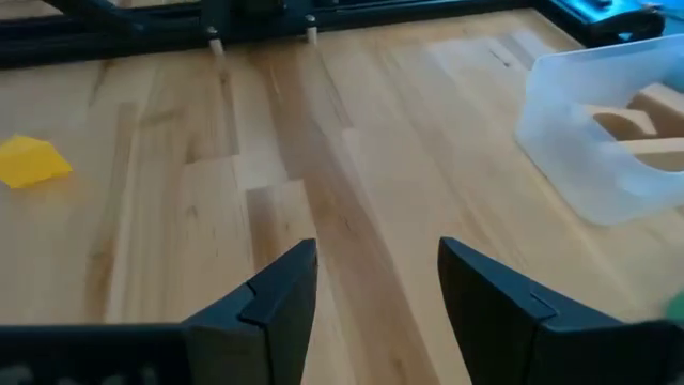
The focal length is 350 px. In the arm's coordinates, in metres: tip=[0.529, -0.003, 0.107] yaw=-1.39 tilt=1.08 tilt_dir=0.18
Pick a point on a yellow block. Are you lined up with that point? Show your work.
Yellow block: at (32, 162)
Going straight down, the gripper lands at: (366, 358)
Error right in the picture ~ -0.242 m
Error up in the picture ~ 0.122 m
Picture right, in the arm's axes = (cos(yaw), sin(yaw)) = (cos(-1.39), sin(-1.39)) = (0.180, -0.984)
Picture up, in the arm's axes = (-sin(yaw), cos(yaw)) = (0.984, 0.180)
Move = error right * picture right + error up * picture up = -0.242 * (0.180, -0.984) + 0.122 * (0.984, 0.180) = (0.076, 0.260) m
Goal = tip + move = (0.529, -0.003) + (0.076, 0.260) = (0.605, 0.257) m
Length of the move = sqrt(0.076**2 + 0.260**2) = 0.271 m
Lined up (within 0.02 m)? 0.271 >= 0.02, so no
